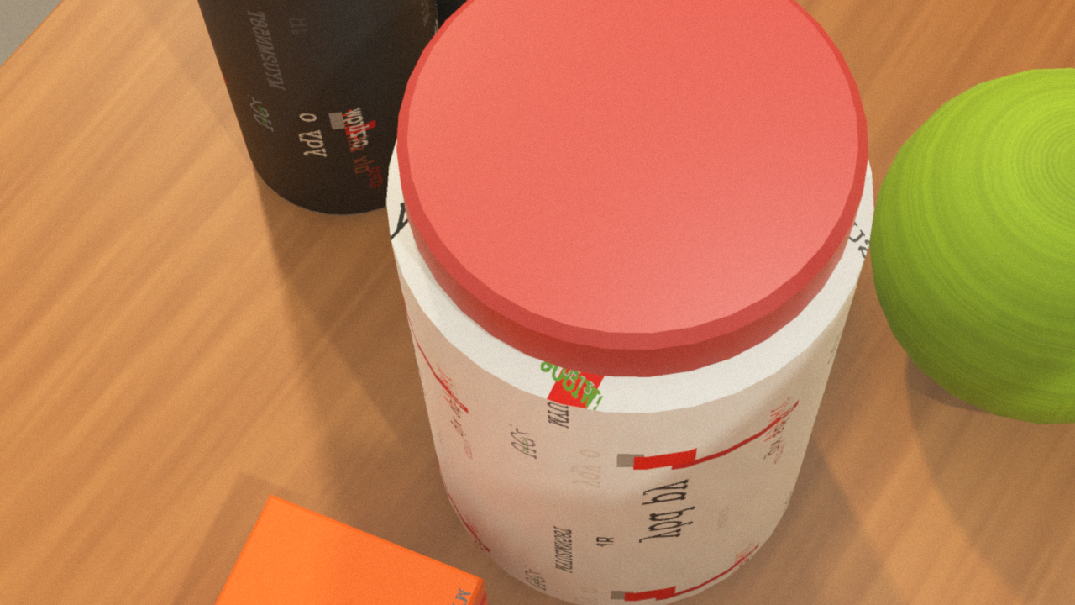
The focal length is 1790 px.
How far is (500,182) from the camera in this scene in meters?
0.294

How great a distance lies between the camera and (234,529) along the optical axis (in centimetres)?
42.0

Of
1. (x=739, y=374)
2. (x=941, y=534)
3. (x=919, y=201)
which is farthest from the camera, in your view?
(x=941, y=534)

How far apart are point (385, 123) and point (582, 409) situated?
0.461 ft

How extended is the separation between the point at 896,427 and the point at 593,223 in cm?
16.2

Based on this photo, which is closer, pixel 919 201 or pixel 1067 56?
pixel 919 201

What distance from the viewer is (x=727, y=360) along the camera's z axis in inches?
11.68

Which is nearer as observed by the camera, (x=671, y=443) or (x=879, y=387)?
(x=671, y=443)

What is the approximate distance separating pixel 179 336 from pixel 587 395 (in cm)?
17.4

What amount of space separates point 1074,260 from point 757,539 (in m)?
0.092

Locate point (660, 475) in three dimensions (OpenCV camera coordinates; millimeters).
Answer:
(22, 31, 326)

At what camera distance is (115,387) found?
1.432 ft

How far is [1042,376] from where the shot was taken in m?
0.379

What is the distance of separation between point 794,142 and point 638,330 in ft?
0.142

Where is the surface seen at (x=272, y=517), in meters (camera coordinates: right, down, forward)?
(-0.056, 0.046, 0.379)

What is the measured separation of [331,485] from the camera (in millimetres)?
424

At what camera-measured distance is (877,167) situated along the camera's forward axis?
458 millimetres

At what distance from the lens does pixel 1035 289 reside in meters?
0.370

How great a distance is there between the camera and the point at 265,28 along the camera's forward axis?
0.378 meters

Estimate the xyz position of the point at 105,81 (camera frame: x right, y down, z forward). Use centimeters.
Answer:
(-11.5, -5.9, 47.5)

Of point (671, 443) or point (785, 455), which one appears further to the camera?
point (785, 455)

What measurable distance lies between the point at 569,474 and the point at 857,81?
184 millimetres

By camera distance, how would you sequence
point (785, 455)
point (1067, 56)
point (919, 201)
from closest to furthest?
1. point (785, 455)
2. point (919, 201)
3. point (1067, 56)
